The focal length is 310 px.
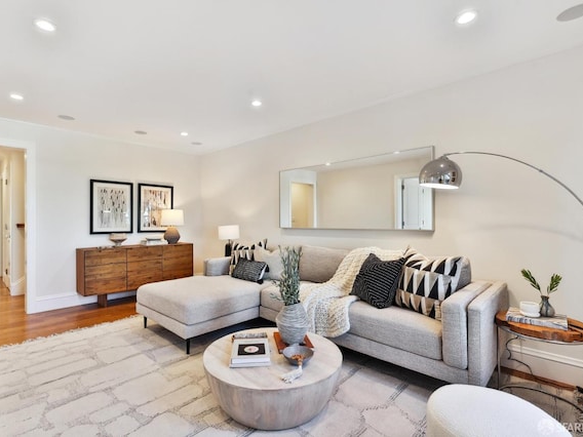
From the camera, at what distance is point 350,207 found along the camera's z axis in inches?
140

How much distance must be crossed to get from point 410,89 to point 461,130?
62 centimetres

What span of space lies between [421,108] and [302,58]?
1342 mm

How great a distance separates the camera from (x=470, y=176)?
9.02ft

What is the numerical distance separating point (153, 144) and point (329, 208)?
3175 mm

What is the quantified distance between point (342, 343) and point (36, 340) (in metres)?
2.96

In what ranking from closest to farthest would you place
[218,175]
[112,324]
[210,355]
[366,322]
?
[210,355] < [366,322] < [112,324] < [218,175]

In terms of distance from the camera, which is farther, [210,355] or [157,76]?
[157,76]

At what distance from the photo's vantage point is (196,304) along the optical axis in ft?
8.83

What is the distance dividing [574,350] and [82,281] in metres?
5.08

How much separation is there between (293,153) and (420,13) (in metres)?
2.42

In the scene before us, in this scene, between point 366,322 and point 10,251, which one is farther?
point 10,251

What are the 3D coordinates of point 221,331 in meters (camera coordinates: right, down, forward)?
(-0.75, 1.21, 3.23)

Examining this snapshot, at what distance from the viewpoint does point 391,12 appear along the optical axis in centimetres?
187

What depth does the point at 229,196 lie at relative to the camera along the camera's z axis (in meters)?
5.09

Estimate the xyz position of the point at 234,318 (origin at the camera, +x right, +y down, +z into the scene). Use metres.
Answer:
(-0.56, 0.98, 2.97)

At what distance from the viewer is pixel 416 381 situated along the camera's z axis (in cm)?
231

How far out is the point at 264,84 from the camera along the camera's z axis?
9.27ft

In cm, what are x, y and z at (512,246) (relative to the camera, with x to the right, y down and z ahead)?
(177, 23, 255)

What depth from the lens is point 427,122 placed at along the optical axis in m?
2.99

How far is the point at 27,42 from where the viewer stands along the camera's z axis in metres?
2.05

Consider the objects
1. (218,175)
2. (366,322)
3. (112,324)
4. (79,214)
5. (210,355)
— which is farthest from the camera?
(218,175)

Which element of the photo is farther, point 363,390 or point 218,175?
point 218,175
